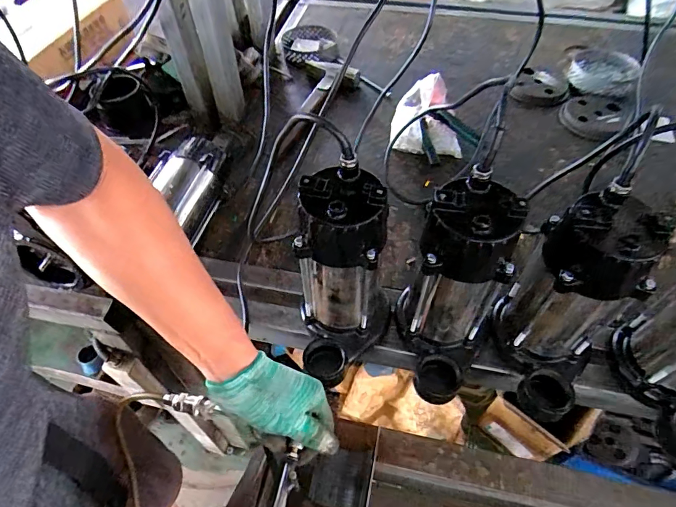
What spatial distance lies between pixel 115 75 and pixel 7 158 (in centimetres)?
69.6

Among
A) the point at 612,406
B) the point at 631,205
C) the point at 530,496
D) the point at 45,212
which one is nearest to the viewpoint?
the point at 45,212

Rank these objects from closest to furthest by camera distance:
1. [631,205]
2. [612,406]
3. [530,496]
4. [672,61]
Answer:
[631,205] → [530,496] → [612,406] → [672,61]

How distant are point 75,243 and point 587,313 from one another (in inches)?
19.81

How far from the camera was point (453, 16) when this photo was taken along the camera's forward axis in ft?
3.951

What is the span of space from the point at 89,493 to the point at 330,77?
2.768ft

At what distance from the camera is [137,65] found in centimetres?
88.3

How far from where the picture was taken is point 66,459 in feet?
1.300

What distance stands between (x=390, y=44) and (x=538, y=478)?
3.064ft

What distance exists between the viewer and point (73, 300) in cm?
61.4

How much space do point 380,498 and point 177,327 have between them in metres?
0.461

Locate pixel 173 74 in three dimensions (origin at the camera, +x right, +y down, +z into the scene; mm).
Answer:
(-331, -357, 866)

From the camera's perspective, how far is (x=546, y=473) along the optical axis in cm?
47.3

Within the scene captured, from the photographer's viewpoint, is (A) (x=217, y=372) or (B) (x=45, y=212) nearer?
(B) (x=45, y=212)

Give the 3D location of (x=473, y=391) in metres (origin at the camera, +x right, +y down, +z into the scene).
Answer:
(0.392, 0.400, 1.214)

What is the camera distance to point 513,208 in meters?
0.395

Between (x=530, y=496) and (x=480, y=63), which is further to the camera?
(x=480, y=63)

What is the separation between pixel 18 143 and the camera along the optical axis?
26.1cm

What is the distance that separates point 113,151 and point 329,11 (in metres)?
0.984

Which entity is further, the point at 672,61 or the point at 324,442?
the point at 672,61

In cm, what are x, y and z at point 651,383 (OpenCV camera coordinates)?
(36.2, 15.1, 48.5)

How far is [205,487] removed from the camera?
115.1cm

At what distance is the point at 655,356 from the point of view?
49.7 centimetres
